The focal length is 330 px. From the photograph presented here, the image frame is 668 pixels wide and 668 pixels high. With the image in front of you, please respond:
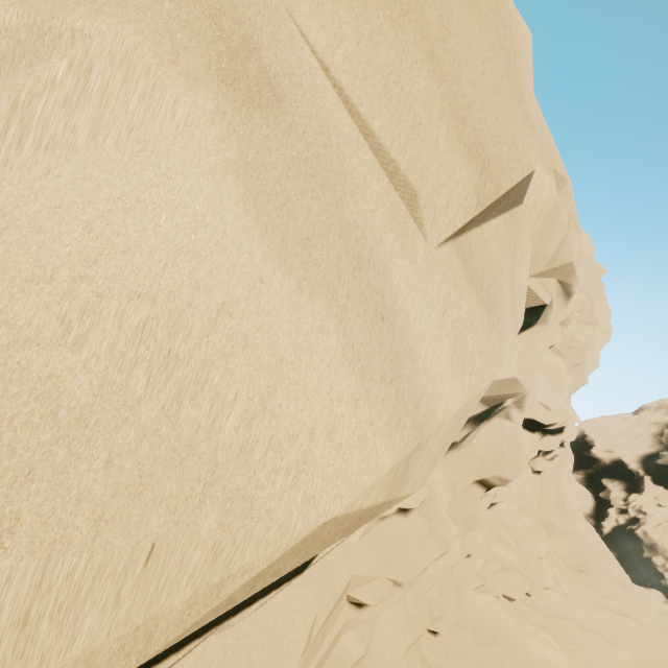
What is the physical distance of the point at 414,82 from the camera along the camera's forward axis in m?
1.77

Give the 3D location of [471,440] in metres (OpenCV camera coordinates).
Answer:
(2.93, 2.28, 7.12)

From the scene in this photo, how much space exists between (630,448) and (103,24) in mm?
103112

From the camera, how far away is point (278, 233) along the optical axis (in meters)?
1.30

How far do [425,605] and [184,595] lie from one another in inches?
406

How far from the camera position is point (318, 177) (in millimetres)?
1461

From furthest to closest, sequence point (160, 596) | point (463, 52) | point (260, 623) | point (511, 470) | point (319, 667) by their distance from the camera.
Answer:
point (511, 470), point (319, 667), point (260, 623), point (463, 52), point (160, 596)

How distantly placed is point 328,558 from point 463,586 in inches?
363

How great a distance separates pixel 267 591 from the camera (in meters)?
3.47

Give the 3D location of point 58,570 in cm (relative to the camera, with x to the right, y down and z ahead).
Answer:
(-74, 63, 89)

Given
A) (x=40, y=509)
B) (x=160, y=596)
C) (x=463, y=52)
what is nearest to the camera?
(x=40, y=509)

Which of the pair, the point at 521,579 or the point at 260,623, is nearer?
the point at 260,623

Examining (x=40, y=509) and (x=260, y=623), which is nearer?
(x=40, y=509)

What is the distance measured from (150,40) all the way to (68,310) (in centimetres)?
95

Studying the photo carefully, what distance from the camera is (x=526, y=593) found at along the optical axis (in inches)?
529

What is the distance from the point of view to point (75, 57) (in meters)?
1.04

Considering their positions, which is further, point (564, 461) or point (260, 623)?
point (564, 461)

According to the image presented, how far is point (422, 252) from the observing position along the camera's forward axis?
180 cm

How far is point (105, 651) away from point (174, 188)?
1470 mm

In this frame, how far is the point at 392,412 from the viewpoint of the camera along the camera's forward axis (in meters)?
1.54

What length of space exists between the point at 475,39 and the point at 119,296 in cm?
272

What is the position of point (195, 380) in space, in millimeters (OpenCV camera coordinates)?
(-449, 151, 1085)

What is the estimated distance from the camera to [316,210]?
1.43 m
